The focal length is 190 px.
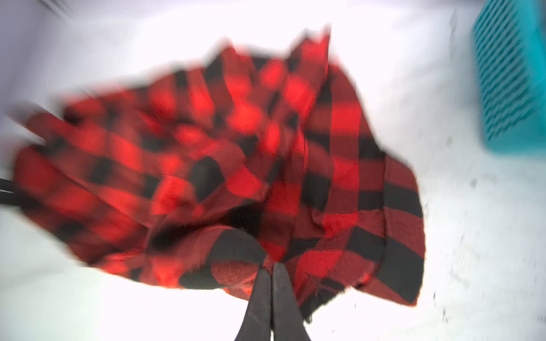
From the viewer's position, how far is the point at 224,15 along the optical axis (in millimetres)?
374

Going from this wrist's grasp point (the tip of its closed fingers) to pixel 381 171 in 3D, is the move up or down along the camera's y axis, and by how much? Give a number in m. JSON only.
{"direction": "up", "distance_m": 0.044}

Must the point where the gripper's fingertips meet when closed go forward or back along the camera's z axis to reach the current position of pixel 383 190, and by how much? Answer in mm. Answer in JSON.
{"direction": "forward", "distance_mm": 139}

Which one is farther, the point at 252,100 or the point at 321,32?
the point at 321,32

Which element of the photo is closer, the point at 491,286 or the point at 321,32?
the point at 491,286

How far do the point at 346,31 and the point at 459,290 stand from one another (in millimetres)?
376

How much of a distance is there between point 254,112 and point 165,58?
0.246 m

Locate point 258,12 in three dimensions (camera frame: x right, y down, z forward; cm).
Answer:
(-2.2, -27.2, 36.2)

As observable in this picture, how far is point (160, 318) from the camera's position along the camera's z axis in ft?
0.888

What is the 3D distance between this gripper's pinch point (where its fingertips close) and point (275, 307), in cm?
2.8

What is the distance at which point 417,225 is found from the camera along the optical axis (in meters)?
0.212

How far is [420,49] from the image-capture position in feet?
0.972

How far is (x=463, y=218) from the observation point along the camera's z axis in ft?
0.786

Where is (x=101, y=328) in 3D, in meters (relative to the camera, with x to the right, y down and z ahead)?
(-0.247, 0.225, 0.280)

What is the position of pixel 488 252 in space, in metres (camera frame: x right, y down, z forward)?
(0.261, 0.097, 0.228)

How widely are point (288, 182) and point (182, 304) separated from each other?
0.722 feet

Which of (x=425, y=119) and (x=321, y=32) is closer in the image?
(x=425, y=119)

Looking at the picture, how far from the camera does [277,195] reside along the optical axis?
25.4 cm

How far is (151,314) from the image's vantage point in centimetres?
27.3

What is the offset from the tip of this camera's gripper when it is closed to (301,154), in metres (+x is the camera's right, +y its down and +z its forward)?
(0.043, -0.064, 0.164)

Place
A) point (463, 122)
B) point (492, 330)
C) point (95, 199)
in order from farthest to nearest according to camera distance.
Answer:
point (95, 199)
point (463, 122)
point (492, 330)

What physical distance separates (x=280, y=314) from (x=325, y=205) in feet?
0.635

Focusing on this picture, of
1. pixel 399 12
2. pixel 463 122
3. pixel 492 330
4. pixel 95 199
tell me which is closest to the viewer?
pixel 492 330

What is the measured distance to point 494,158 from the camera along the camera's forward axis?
24.8cm

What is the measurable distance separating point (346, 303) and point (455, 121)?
0.273m

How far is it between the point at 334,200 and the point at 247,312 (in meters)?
0.202

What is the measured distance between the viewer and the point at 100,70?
396 millimetres
